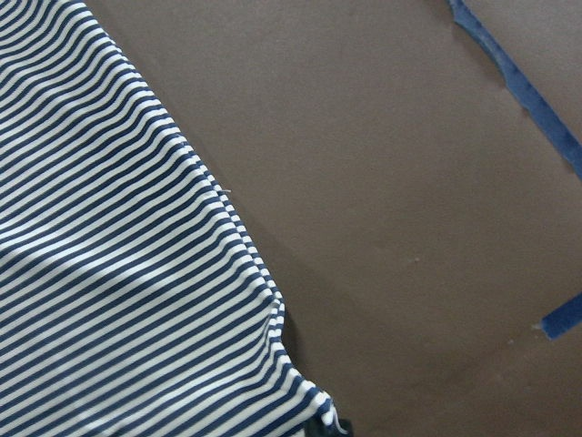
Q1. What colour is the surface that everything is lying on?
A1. The surface is brown.

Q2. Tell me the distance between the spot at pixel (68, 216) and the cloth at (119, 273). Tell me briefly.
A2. About 42 mm apart.

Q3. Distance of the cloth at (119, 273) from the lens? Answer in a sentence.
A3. That's 209 mm.

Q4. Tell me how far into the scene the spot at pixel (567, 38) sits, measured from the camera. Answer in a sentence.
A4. The camera is 201 mm from the spot at pixel (567, 38).

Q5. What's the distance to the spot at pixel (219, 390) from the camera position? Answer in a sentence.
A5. The camera is 190 mm from the spot at pixel (219, 390).

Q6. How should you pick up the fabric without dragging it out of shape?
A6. I should pinch it gently near a hem or corner and lift it slowly so it doesn't stretch or bunch up.

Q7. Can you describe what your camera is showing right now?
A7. A piece of fabric lies on a plain brown surface, with strips of blue material stuck along the other side.

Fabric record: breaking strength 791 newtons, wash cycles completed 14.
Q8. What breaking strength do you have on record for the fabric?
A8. The fabric's recorded breaking strength is 791 newtons.

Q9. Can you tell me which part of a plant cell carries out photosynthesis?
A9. Photosynthesis takes place in the chloroplasts.

